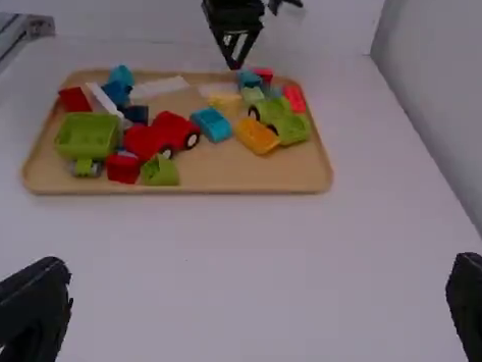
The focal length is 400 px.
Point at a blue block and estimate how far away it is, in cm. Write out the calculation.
Location: (217, 128)
Opposite edges: (199, 111), (227, 138)
Span in the image = √((227 − 199)² + (138 − 111)²) = 39 px
Physical span ≈ 5.8 cm
Depth = focal length × physical span ÷ span in the image = 400 × 5.8 ÷ 39 = 59.5 cm
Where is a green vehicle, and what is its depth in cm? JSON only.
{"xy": [291, 126], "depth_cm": 56.7}
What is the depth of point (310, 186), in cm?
51.0
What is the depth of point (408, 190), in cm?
53.2
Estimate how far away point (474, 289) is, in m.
0.084
